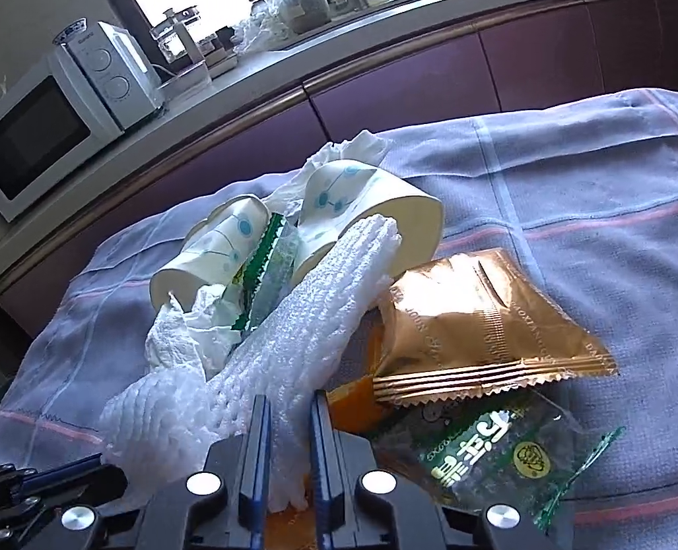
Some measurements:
- Camera-to-green wrapper at (488, 458) range? Roughly is fine.
- 11 cm
- Camera-to-spot at (274, 127) range? Roughly is fine.
- 62 cm
- Camera-to-spot at (206, 410) range? Roughly is fine.
- 13 cm
- Camera-to-spot at (458, 251) range? Roughly is fine.
- 21 cm
- Camera-to-spot at (29, 43) range? Roughly is fine.
- 78 cm
- Camera-to-spot at (474, 59) range? Roughly is fine.
- 63 cm
